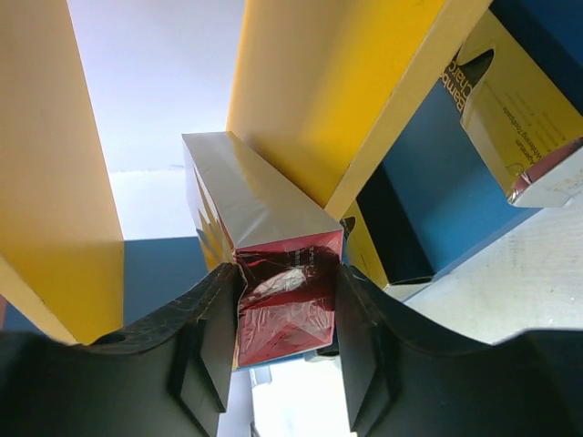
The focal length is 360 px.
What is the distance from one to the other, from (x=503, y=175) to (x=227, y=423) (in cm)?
106.8

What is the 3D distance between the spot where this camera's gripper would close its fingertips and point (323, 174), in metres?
0.041

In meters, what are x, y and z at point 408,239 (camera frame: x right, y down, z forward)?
(0.096, 0.018, 0.290)

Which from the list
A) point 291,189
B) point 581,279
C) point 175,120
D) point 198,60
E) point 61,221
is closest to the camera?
point 291,189

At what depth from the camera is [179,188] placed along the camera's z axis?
1039mm

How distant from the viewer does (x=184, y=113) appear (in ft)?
2.180

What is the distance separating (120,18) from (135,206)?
671mm

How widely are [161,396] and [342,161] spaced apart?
0.330 feet

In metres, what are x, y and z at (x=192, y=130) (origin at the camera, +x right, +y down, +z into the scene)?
(-0.202, -0.181, 0.748)

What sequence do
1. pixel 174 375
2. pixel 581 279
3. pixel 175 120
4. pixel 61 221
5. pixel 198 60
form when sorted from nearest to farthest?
pixel 174 375, pixel 581 279, pixel 61 221, pixel 198 60, pixel 175 120

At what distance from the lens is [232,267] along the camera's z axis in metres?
0.133

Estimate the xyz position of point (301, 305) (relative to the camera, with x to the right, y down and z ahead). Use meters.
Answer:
(0.005, 0.033, 0.135)

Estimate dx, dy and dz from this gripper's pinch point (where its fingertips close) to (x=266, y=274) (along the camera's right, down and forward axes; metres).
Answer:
(-0.005, 0.002, -0.022)

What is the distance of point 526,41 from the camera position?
172mm

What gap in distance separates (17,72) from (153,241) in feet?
1.254

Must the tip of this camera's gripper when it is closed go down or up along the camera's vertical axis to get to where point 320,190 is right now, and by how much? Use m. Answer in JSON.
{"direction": "up", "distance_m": 0.030}

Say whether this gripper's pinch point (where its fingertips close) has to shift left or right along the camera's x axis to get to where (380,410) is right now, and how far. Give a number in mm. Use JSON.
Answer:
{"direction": "right", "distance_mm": 22}

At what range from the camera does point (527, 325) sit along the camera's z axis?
0.217 metres

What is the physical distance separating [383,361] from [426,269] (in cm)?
22.1

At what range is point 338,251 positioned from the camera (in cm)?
13.4

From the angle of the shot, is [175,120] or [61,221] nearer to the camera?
[61,221]

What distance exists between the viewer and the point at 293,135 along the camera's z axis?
0.602 ft

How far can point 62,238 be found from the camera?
0.208 m

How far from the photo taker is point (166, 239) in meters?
0.524

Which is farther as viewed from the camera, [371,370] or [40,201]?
[40,201]

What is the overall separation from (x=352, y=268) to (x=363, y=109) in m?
0.057

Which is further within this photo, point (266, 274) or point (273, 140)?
point (273, 140)
